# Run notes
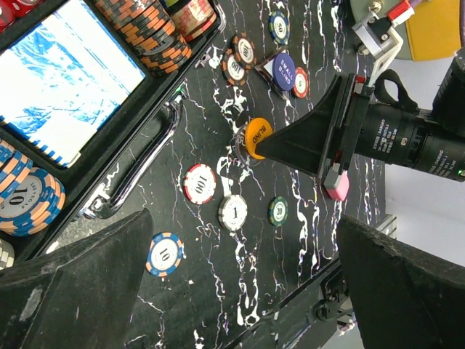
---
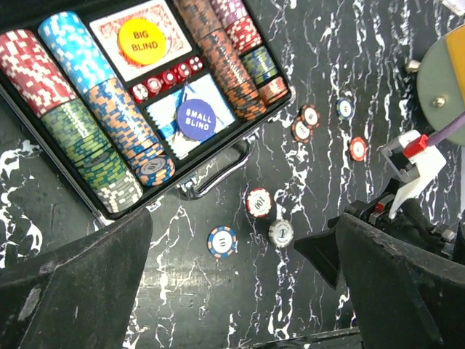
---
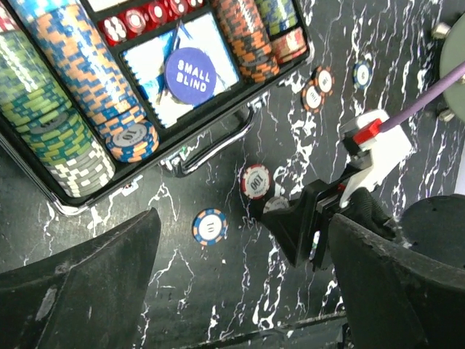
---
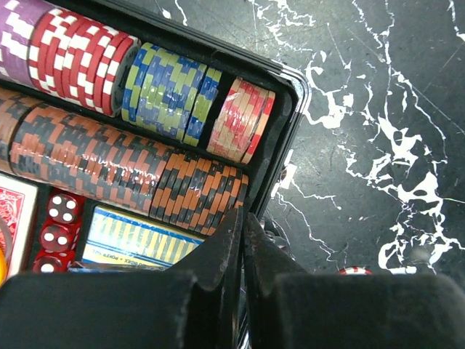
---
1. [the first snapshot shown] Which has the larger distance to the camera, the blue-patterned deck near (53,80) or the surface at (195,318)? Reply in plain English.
The surface at (195,318), it's more distant.
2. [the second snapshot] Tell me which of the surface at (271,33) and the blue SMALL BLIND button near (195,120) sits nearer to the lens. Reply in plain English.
The blue SMALL BLIND button near (195,120) is the nearer one.
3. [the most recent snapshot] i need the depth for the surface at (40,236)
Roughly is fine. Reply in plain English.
Roughly 178 millimeters from the viewpoint.
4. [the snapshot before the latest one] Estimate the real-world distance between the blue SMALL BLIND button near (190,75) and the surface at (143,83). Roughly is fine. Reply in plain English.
Best guess: 38 millimeters.
